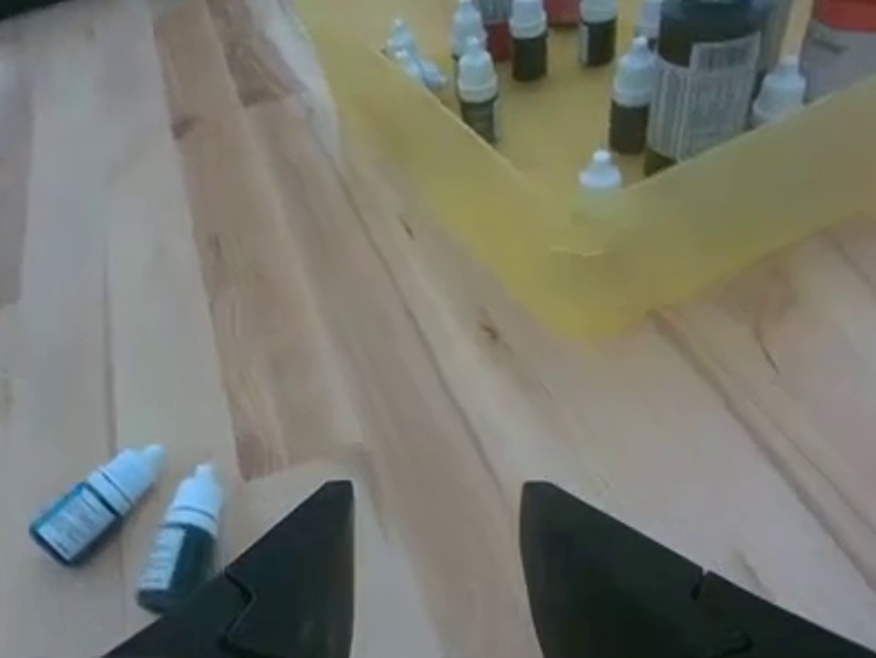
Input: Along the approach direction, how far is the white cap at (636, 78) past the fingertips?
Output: It's 22.9 cm.
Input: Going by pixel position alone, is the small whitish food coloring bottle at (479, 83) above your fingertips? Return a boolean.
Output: True.
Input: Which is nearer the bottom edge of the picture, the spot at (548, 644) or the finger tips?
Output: The spot at (548, 644) is nearer the bottom of the picture than the finger tips.
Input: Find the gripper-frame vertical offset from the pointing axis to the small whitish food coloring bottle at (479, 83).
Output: Move the gripper 6.8 cm up.
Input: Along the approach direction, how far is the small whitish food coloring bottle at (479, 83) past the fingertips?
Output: It's 25.6 cm.
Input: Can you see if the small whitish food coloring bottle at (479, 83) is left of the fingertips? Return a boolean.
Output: false
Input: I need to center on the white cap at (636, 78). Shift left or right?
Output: From what I can see, right.
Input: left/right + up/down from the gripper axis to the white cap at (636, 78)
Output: It's 9.9 cm right and 6.9 cm up in the gripper's frame.
